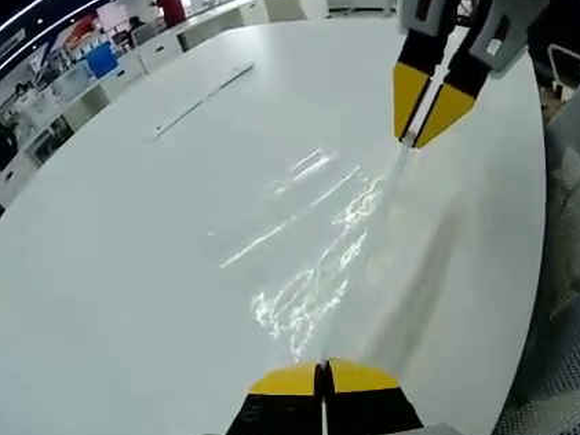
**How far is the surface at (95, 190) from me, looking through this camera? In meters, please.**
0.427

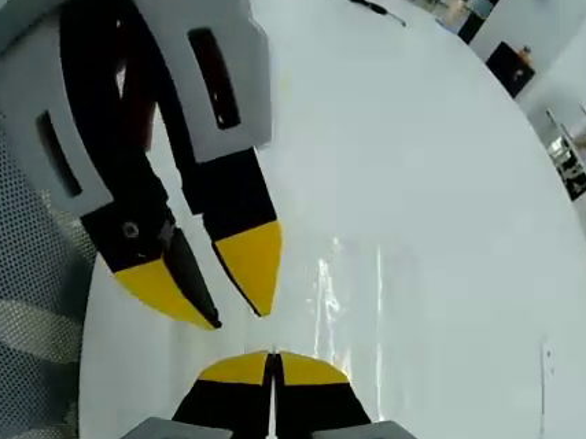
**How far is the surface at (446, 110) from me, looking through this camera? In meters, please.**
0.490

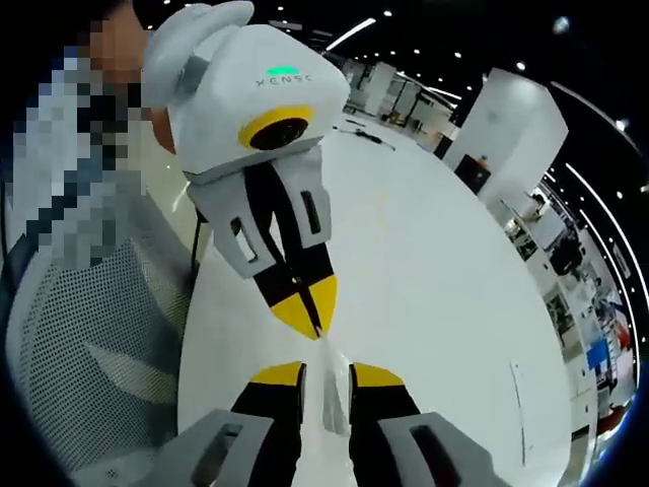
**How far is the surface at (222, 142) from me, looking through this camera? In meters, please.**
0.063

